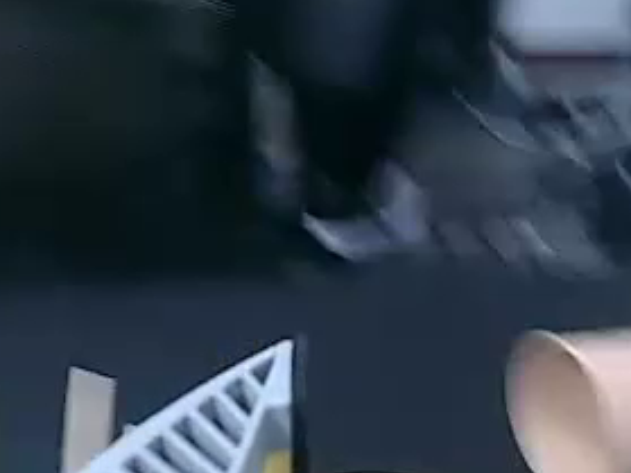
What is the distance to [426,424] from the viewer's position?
462mm

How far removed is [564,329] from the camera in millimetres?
499

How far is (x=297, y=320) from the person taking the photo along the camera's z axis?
0.503 m

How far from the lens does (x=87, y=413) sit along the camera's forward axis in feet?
1.523

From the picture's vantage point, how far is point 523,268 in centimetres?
52.6

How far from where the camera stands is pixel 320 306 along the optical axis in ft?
1.672
